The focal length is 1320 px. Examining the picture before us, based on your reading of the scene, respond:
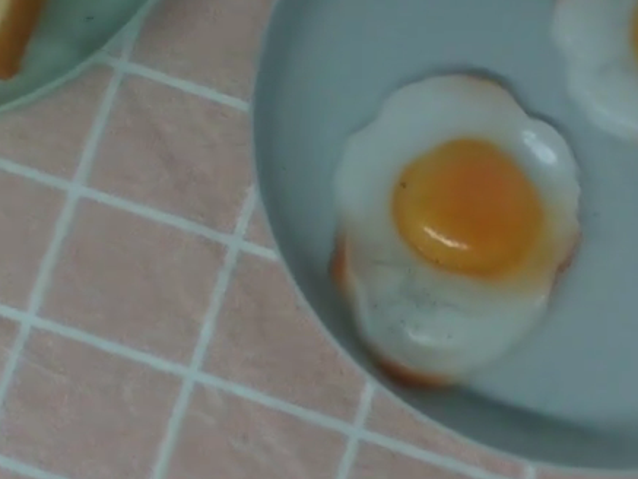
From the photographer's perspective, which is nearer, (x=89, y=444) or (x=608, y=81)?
(x=89, y=444)

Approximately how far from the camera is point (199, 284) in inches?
14.62

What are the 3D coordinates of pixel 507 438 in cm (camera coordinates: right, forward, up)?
(5.0, 35.7, -5.3)

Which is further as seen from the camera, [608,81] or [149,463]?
[608,81]

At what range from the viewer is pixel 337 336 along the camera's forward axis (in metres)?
0.351

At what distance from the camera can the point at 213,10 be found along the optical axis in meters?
0.394

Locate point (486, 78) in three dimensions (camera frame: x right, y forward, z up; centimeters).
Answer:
(4.8, 39.4, 4.6)

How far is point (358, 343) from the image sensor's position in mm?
358

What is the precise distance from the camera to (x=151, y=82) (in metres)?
0.387

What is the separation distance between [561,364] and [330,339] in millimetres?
69

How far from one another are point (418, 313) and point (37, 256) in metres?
0.108

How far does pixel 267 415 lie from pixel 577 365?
0.285ft

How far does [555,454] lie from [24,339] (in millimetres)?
148

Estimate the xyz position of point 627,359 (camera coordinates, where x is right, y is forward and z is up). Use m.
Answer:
(0.085, 0.376, -0.034)

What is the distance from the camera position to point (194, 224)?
1.234 ft

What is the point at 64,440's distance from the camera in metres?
0.356

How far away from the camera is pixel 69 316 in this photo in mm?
365

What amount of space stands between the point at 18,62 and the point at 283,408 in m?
0.126

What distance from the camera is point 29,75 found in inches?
14.95

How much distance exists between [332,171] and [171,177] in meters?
0.046
